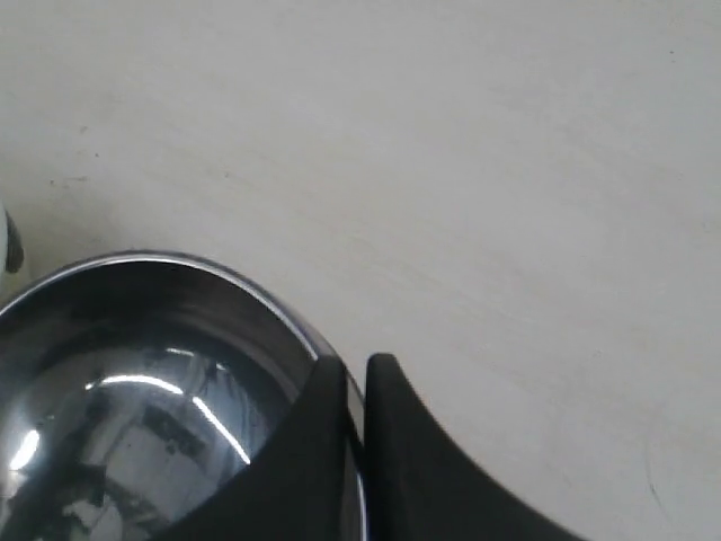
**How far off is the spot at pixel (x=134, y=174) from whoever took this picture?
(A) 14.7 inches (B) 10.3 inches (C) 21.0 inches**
B

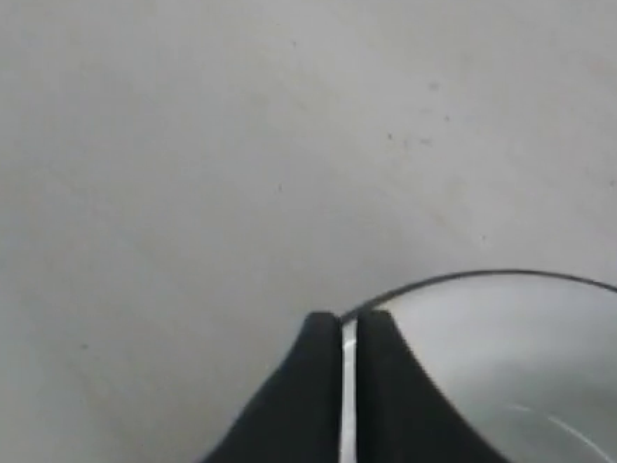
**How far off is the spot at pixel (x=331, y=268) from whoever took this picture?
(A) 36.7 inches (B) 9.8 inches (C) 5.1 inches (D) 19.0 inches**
B

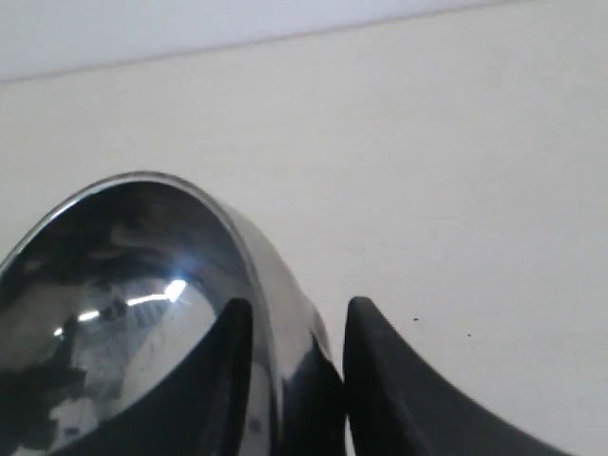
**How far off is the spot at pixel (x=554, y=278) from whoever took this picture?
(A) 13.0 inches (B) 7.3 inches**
B

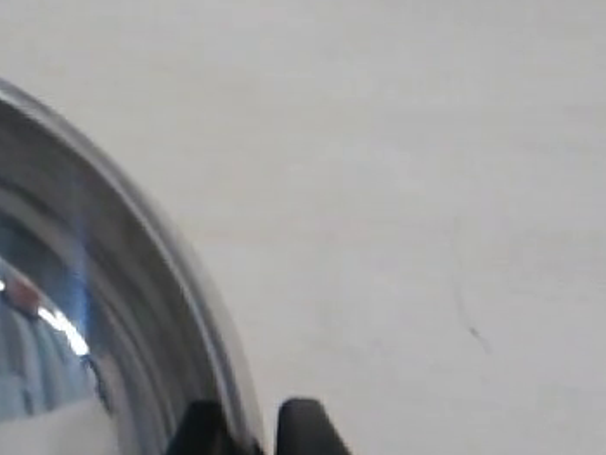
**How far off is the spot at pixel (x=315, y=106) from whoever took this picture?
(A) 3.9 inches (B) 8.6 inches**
B

